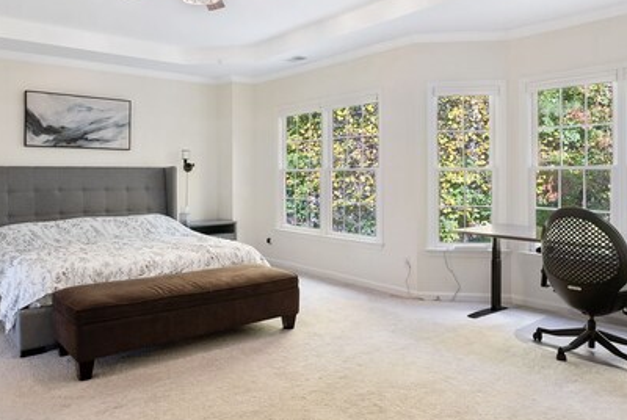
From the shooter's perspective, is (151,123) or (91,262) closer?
(91,262)

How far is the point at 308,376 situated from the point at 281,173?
3.79m

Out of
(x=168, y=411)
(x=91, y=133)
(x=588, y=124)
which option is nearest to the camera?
(x=168, y=411)

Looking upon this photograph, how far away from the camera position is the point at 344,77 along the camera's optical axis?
5936mm

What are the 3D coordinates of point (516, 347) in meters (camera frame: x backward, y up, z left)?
(-4.01, -0.97, -1.45)

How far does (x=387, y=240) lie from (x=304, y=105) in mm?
2013

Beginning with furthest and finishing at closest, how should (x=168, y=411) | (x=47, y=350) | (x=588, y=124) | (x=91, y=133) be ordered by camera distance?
(x=91, y=133) > (x=588, y=124) > (x=47, y=350) > (x=168, y=411)

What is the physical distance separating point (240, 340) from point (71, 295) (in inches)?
50.2

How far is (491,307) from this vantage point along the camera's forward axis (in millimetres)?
4977

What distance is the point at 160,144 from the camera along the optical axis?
646 cm

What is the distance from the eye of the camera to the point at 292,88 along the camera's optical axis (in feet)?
21.6

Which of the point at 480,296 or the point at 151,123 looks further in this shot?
the point at 151,123

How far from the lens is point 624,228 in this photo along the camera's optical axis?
15.0 feet

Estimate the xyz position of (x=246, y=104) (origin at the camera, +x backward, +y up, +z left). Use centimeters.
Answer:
(-702, 147, 93)

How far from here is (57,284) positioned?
11.6ft

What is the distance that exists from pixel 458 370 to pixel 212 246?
7.28ft

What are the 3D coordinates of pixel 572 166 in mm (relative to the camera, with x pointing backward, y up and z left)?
(-4825, 401, -2284)

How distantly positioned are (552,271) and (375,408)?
165 cm

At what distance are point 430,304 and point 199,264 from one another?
88.9 inches

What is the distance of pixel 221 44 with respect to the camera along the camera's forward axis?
590 cm

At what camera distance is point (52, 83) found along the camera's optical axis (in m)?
5.52

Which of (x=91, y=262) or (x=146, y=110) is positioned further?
(x=146, y=110)

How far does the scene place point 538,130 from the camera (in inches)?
199
